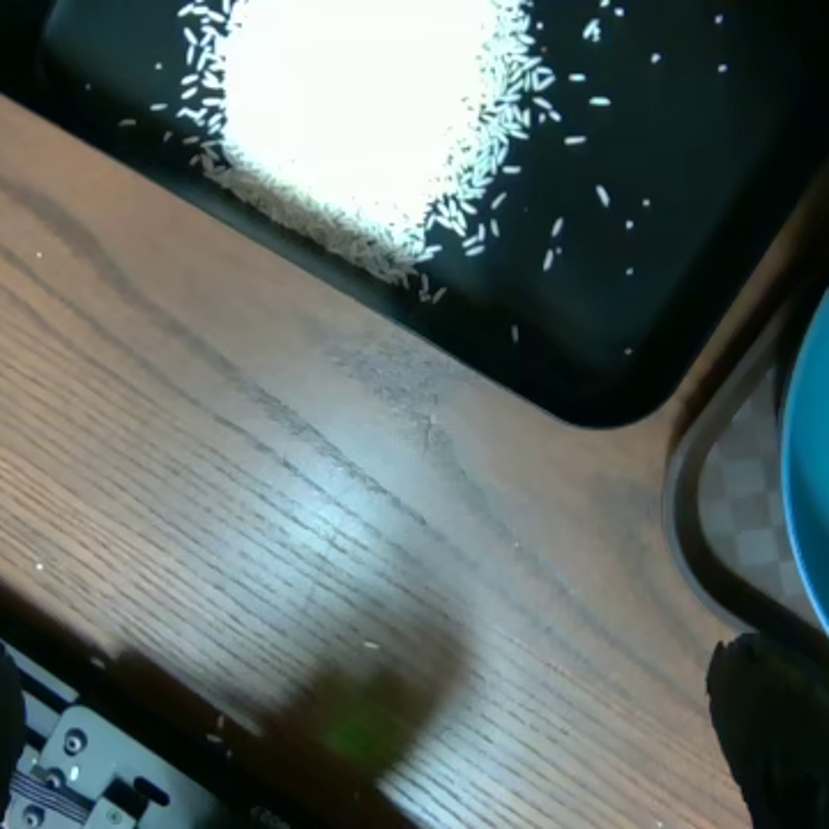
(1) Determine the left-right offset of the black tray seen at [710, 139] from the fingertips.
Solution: Right by 113 millimetres
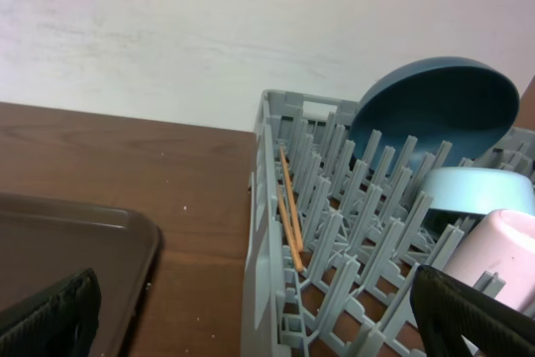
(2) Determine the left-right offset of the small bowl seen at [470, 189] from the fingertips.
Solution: Right by 224 millimetres
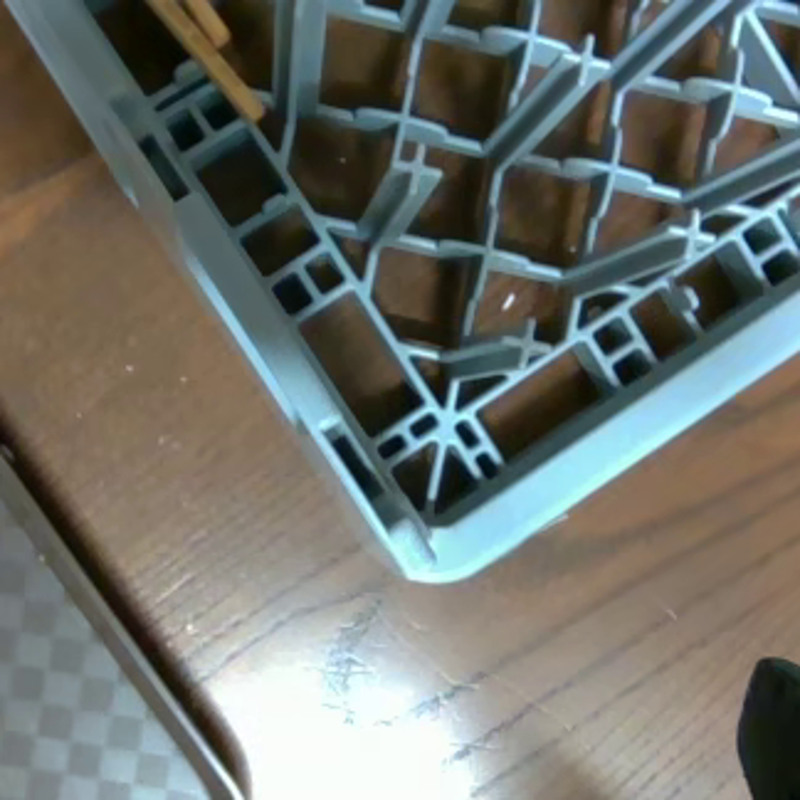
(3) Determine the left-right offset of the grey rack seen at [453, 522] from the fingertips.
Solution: Right by 40 millimetres
